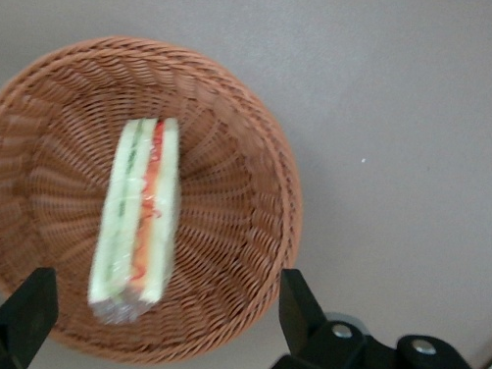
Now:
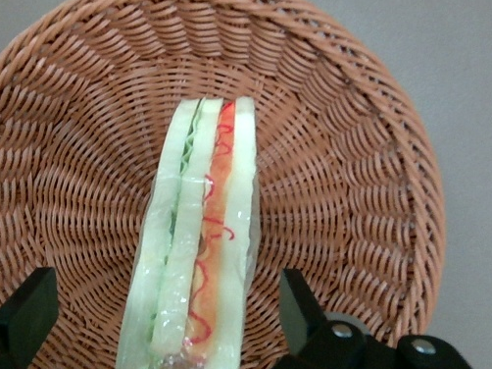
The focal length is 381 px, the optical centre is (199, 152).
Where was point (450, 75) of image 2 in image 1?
[319, 92]
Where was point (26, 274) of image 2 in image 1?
[26, 245]
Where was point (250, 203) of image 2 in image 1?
[172, 194]
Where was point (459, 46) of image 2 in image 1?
[324, 72]
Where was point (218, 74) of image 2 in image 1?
[154, 98]
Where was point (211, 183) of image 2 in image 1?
[146, 182]
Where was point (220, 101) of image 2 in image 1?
[155, 120]
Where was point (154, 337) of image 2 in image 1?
[110, 277]
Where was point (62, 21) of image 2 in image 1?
[39, 72]
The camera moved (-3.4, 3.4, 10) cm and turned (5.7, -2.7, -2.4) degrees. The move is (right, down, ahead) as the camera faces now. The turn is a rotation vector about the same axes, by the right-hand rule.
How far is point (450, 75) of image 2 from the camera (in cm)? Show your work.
Match in image 1: (319, 92)
Lens distortion: small
Without the rotation = (319, 92) rotated by (-5.7, 2.7, 2.4) degrees = (339, 135)
Shift in x = 339 - 450 = -111 px
Pixels from centre = 339 - 199 = 140 px
Depth = (focal length * move right - pixels from centre * move ahead) / shift = (381 * (-3.4) - 140 * 10) / (-111) = (-1295.4 - 1400) / (-111) = -2695.4 / (-111) = 24.3 cm
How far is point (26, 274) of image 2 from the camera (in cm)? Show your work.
Match in image 1: (26, 245)
Lens distortion: small
Without the rotation = (26, 245) rotated by (-5.7, 2.7, 2.4) degrees = (38, 277)
Shift in x = 38 - 26 = 12 px
Pixels from centre = 38 - 199 = -161 px
Depth = (focal length * move right - pixels from centre * move ahead) / shift = (381 * (-3.4) - (-161) * 10) / 12 = (-1295.4 - (-1610)) / 12 = 314.6 / 12 = 26.2 cm
